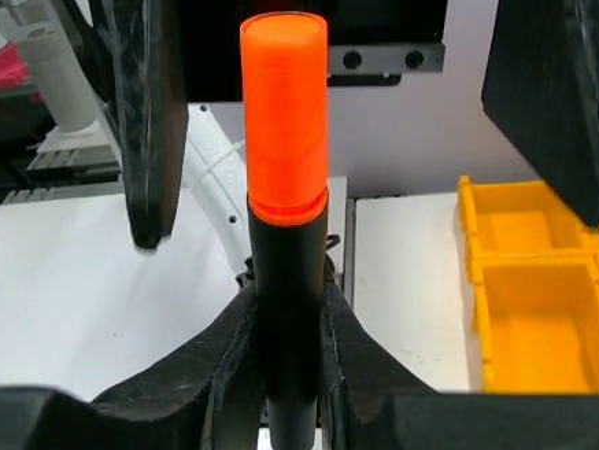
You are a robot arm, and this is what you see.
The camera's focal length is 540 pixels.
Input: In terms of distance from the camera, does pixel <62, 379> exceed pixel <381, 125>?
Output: no
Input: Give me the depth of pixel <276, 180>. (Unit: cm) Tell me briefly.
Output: The distance between the lens and pixel <276, 180> is 10.2 cm.
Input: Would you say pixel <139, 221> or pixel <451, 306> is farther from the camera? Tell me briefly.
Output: Comparing how far pixel <139, 221> and pixel <451, 306> are from the camera, the farther is pixel <451, 306>.
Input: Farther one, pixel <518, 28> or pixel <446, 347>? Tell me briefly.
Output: Comparing pixel <446, 347> and pixel <518, 28>, the more distant object is pixel <446, 347>.
